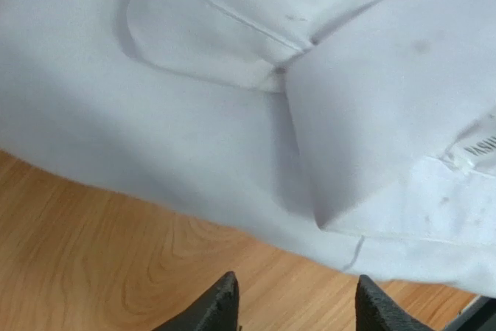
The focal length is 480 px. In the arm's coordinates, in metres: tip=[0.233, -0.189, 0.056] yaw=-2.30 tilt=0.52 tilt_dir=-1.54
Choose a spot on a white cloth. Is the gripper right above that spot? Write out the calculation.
White cloth: at (398, 110)
Where the gripper would land: (271, 249)
Error right in the picture: about 0.039 m
Error up in the picture: about 0.047 m
Picture right, in the arm's axes = (cos(yaw), sin(yaw)) = (cos(-2.30), sin(-2.30)) = (-0.666, -0.746)
Picture up, in the arm's axes = (-sin(yaw), cos(yaw)) = (0.746, -0.666)
Move = error right * picture right + error up * picture up = 0.039 * (-0.666, -0.746) + 0.047 * (0.746, -0.666) = (0.009, -0.060) m
New position = tip + move = (0.233, -0.189) + (0.009, -0.060) = (0.242, -0.249) m
Length of the move = sqrt(0.009^2 + (-0.060)^2) = 0.061 m
Lined up (within 0.02 m)? 0.061 >= 0.02, so no
